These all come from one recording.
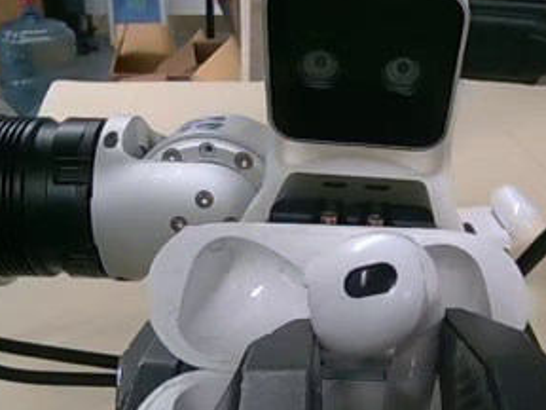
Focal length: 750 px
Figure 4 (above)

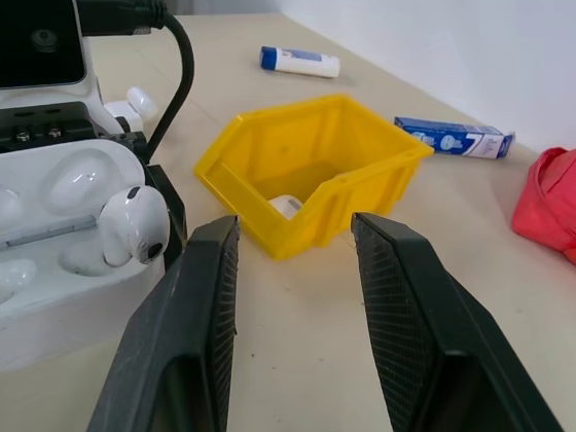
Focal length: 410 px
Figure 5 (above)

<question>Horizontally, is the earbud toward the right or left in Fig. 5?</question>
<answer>Left</answer>
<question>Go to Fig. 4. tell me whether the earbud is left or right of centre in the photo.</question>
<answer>Right</answer>
